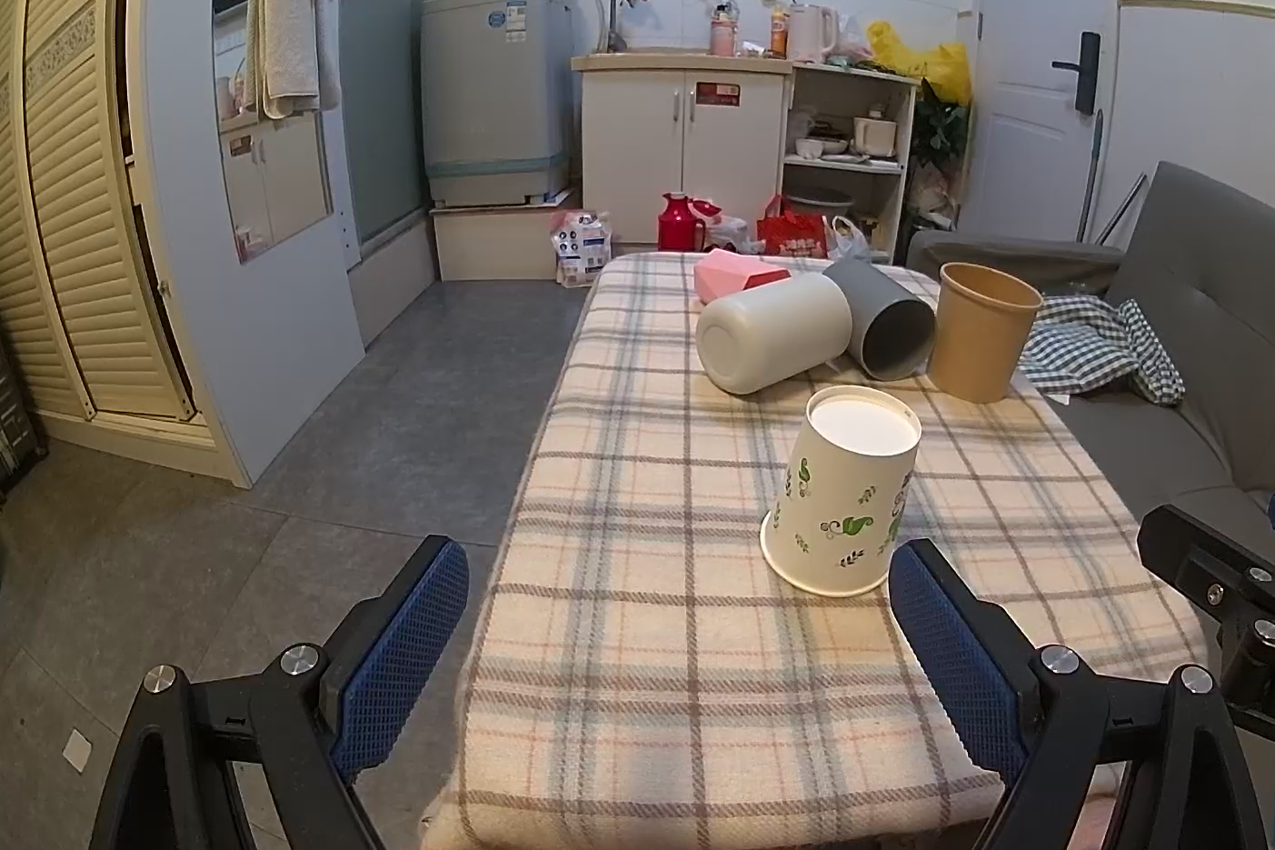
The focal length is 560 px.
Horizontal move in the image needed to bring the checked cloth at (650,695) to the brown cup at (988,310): right.
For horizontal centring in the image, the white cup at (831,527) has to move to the left.
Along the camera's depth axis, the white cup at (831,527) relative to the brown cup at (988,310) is closer.
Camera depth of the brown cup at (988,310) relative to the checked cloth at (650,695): farther.
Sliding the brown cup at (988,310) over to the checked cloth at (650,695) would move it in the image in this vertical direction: down.
